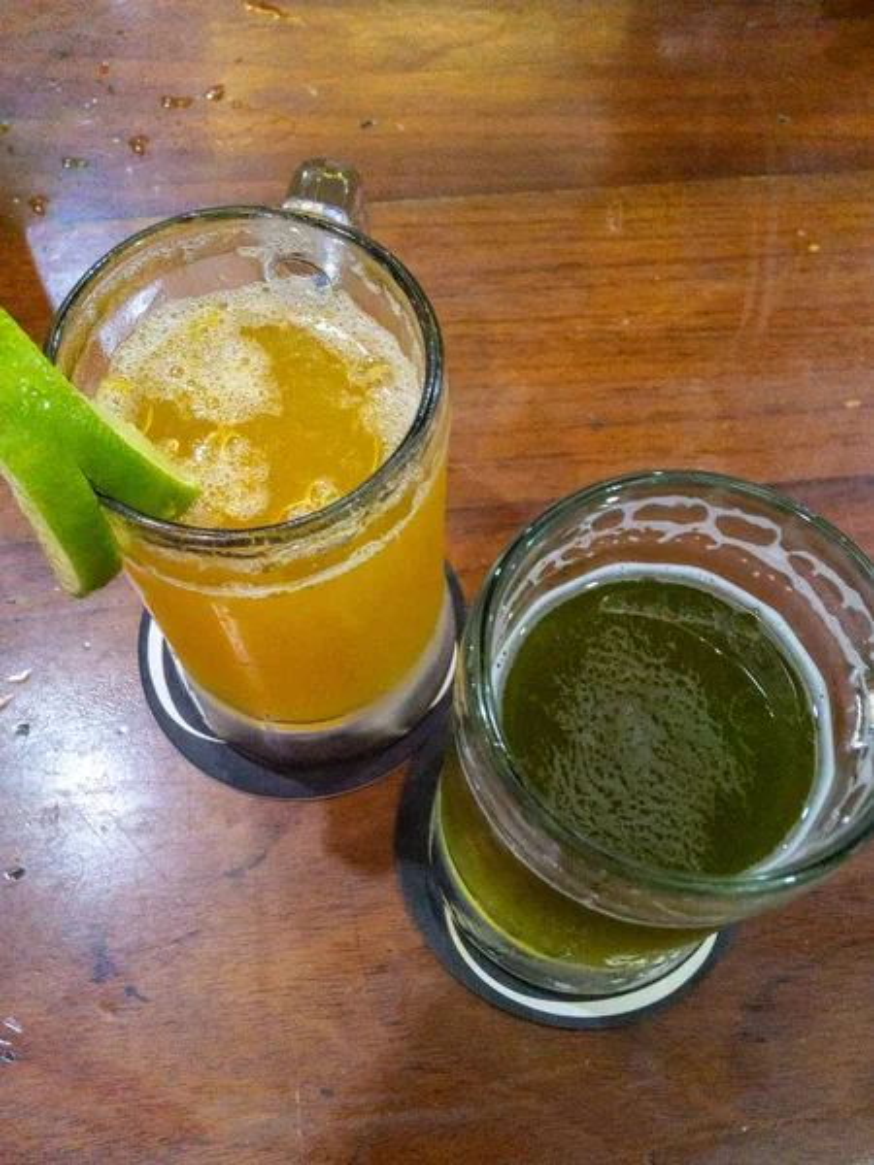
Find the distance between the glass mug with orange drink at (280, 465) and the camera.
around 368 mm

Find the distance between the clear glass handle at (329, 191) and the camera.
around 403 mm

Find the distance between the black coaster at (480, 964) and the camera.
around 389 mm

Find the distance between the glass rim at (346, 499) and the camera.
around 329 mm

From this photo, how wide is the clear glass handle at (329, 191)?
around 20 mm

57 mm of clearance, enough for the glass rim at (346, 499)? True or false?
false

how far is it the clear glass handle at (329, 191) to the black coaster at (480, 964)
around 195 mm

